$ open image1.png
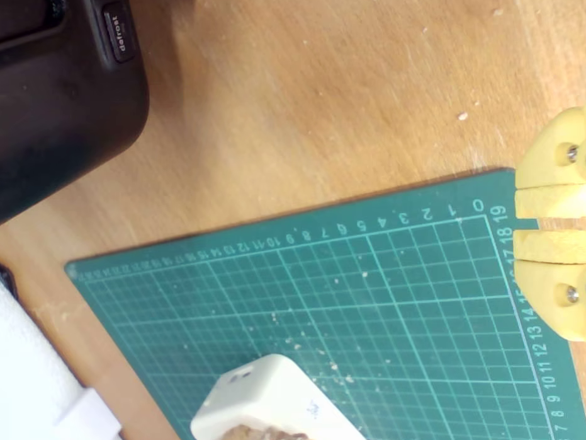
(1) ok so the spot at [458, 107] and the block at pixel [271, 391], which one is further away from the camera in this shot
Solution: The block at pixel [271, 391]
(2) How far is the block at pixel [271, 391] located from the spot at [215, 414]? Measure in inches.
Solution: 2.3 in
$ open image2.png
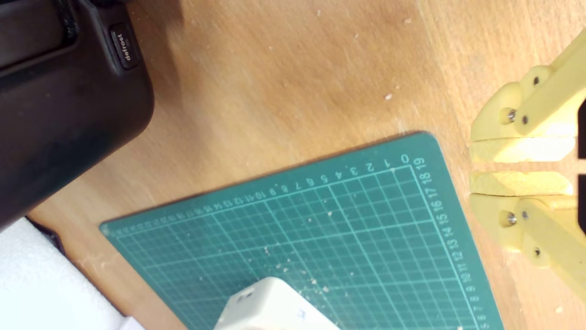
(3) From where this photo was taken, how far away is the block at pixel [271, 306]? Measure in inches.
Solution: 14.6 in
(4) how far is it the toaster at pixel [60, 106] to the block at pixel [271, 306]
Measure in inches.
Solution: 10.9 in
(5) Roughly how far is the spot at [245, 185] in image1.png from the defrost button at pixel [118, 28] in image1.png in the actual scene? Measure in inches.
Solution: 5.1 in
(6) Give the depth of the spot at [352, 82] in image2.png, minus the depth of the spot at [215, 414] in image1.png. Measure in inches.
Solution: -5.8 in
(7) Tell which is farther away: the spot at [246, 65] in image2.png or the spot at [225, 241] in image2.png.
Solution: The spot at [225, 241] in image2.png
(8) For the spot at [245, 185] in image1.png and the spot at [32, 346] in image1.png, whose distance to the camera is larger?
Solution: The spot at [32, 346] in image1.png
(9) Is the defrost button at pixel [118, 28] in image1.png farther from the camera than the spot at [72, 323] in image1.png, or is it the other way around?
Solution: The spot at [72, 323] in image1.png
